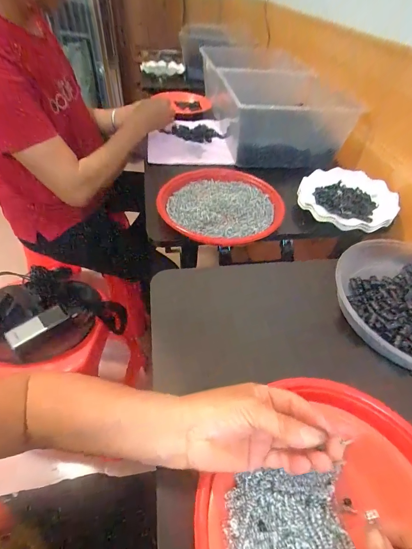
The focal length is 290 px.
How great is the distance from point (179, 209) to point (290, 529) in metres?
0.493

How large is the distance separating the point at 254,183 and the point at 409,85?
1.216ft

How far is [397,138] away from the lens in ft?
2.211

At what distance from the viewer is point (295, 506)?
255mm

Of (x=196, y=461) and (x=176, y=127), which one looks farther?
(x=176, y=127)

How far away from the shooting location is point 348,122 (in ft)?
2.183

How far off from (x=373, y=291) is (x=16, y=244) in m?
0.752

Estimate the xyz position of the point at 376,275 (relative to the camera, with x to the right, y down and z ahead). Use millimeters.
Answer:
(282, 1, 488)

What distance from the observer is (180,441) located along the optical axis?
0.768 feet

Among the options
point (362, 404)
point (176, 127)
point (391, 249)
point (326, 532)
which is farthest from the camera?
point (176, 127)

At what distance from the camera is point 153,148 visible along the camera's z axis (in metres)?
0.807

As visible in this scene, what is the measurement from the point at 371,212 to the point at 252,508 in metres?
0.537

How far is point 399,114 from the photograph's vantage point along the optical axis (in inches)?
25.45

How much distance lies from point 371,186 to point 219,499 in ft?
2.138

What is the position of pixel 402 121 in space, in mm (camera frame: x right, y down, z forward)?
(433, -340, 652)

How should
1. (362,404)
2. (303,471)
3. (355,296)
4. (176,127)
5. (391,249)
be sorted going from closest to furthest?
(303,471), (362,404), (355,296), (391,249), (176,127)

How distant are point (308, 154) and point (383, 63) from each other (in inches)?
8.38

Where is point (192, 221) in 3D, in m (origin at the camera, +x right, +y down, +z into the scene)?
(-0.027, -0.100, 0.549)

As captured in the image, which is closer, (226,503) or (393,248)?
(226,503)

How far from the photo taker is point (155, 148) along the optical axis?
0.808 meters

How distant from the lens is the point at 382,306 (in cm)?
41.2

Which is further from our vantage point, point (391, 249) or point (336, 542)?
point (391, 249)

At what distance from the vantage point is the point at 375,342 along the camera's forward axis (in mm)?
388
